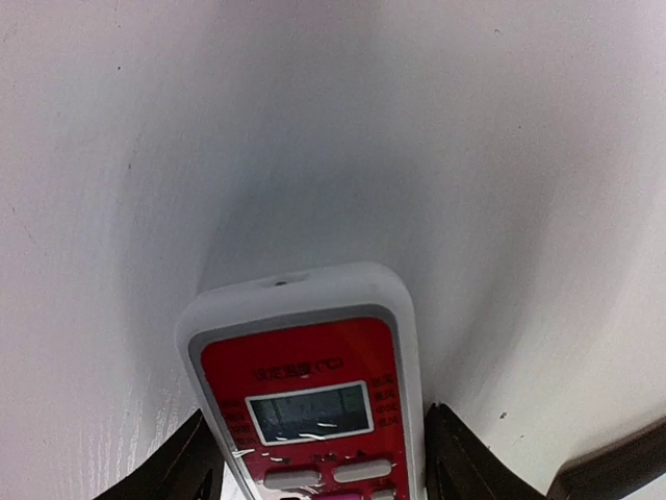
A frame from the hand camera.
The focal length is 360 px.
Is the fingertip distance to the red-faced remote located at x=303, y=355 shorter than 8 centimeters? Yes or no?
Yes.
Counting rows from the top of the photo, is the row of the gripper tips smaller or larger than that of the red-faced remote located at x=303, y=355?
Larger.
